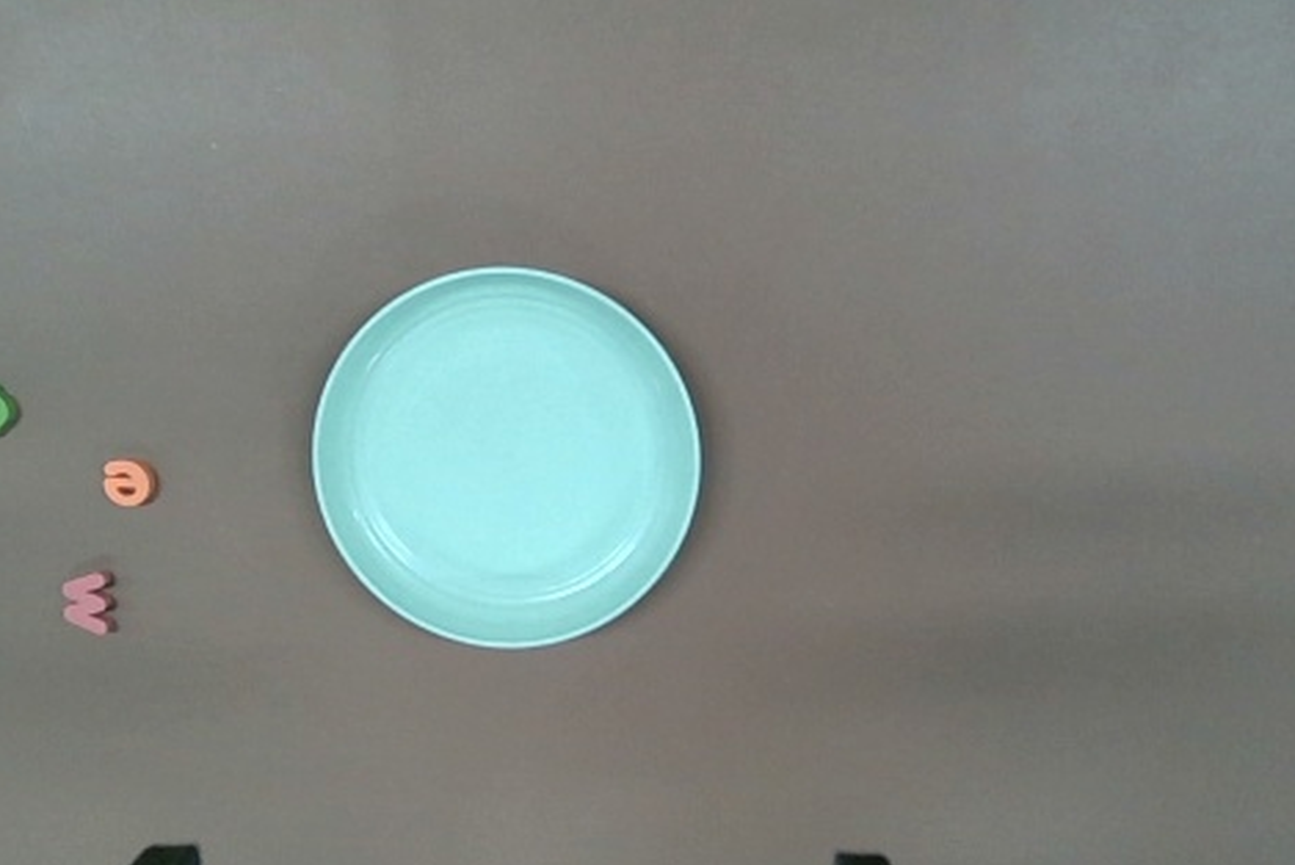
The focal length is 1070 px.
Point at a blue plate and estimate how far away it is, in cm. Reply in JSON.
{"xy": [509, 443], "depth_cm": 56.2}
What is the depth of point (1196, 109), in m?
0.52
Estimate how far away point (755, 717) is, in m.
0.60
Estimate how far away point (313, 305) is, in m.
0.55
